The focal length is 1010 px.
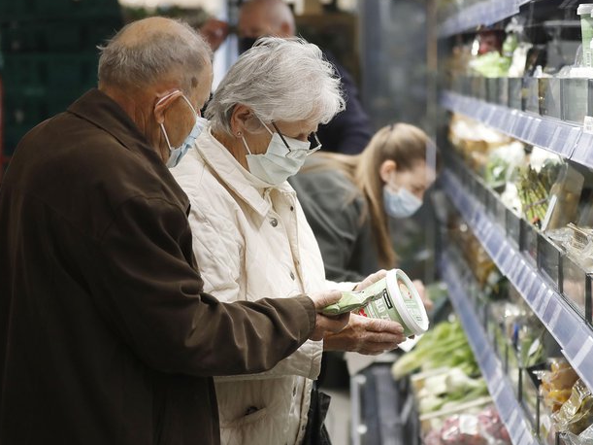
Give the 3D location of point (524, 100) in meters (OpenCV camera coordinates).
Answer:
(0.62, -0.33, 2.74)

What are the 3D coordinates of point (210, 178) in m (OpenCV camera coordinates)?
(-0.19, -0.10, 2.26)

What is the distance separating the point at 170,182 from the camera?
1.92 m

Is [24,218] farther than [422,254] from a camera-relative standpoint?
No

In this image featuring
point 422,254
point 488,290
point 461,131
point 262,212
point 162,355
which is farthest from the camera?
point 422,254

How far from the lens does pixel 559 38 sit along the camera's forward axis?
2.82 m

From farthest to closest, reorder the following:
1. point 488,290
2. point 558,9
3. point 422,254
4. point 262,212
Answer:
point 422,254 → point 488,290 → point 558,9 → point 262,212

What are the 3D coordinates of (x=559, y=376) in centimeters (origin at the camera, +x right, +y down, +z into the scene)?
(66, 38, 250)

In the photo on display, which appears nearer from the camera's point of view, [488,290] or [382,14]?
[488,290]

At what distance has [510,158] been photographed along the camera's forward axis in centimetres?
337

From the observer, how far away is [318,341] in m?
2.23

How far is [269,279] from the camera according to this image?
2.27m

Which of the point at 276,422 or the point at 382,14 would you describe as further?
the point at 382,14

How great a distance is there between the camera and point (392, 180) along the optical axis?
3690mm

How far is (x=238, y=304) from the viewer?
1.99 meters

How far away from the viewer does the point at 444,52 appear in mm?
5184

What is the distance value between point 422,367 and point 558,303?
2.29 meters

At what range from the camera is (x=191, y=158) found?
90.7 inches

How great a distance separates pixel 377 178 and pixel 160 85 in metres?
1.78

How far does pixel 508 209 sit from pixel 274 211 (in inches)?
36.0

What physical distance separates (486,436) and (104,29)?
9.97 ft

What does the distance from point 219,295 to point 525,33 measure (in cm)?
153

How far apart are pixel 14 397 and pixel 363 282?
3.08 ft
